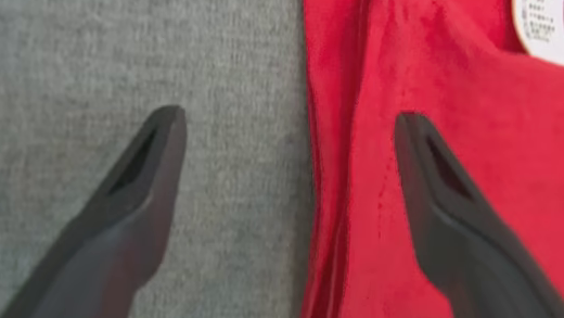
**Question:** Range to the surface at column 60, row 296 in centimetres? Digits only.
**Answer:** 7.0

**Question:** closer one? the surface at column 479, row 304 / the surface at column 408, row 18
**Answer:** surface at column 479, row 304

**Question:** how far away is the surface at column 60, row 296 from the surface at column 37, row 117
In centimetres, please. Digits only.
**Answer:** 5.3

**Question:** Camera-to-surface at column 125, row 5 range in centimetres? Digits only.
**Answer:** 11.4

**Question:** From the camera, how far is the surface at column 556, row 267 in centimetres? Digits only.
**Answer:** 17.6

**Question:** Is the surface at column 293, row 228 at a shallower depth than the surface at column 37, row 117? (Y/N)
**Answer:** N

